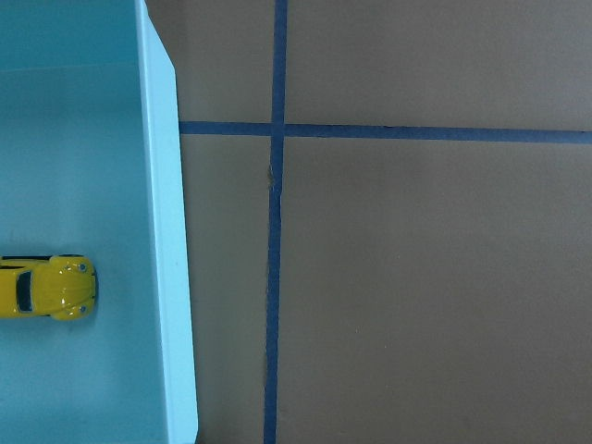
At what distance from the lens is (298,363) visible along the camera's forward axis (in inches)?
13.79

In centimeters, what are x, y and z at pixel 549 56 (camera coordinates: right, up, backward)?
(20.8, 13.5, -35.0)

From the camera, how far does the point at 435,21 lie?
1.140 feet

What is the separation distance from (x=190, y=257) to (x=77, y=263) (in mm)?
83

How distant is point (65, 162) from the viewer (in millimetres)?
340

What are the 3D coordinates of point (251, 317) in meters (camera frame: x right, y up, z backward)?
(-0.038, -0.079, -0.349)

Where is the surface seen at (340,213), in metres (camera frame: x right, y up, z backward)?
(0.036, 0.006, -0.349)

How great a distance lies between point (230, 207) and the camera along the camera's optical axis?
347 millimetres

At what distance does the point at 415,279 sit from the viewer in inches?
13.82

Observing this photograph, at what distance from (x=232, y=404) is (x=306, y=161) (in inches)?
8.18

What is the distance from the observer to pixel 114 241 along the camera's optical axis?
0.34 meters

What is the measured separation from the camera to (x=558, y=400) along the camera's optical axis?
355mm

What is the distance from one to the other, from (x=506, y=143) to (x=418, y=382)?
0.21m

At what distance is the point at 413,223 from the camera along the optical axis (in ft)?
1.15

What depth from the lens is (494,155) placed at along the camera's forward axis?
0.35 meters

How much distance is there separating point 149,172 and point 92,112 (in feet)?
0.44

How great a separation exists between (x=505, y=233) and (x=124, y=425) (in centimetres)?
34.7

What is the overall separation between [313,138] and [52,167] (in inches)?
8.25
